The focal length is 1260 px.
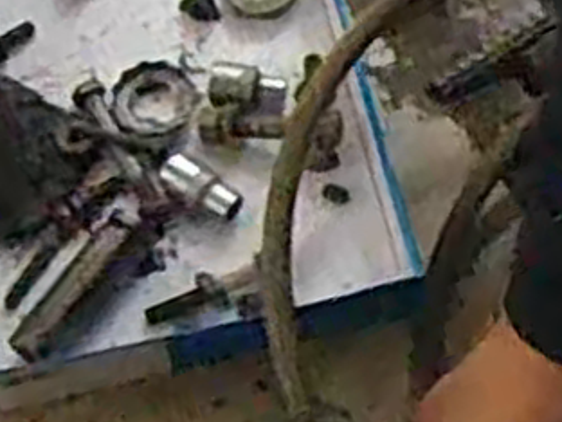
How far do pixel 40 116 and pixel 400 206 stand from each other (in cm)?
19.0

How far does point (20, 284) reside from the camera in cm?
61.3

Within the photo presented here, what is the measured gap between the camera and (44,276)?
613 millimetres

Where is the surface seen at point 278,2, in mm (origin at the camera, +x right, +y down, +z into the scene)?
(-2, -113, 681)

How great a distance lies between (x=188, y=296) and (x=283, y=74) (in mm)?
130

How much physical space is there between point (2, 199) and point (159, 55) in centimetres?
10.9

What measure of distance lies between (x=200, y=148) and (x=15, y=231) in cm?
9.7

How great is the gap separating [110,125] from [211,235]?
84 millimetres

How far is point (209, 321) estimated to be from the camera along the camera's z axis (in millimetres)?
590

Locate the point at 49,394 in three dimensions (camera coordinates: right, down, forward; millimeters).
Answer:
(-104, 82, 593)

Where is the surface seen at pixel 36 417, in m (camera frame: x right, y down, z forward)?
(-0.109, 0.092, 0.589)

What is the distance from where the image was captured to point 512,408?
410 mm

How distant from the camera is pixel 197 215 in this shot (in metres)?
0.617

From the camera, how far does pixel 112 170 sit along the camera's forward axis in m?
0.632

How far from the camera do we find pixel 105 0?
682mm

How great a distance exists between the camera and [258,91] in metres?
0.648

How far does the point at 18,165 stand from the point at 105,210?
5.2 centimetres

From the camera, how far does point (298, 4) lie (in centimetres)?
67.8
